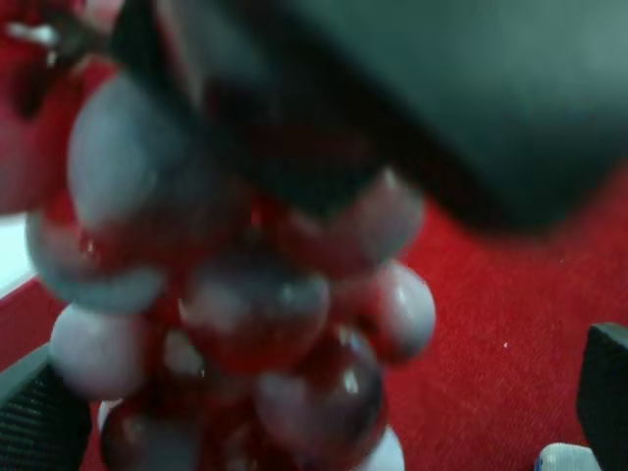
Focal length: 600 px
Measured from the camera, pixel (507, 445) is 36.7 cm away.
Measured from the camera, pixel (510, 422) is 37.8 cm away.
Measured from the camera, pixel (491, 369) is 40.3 cm away.
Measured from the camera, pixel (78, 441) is 11.5 cm away.
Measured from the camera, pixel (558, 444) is 34.5 cm away.
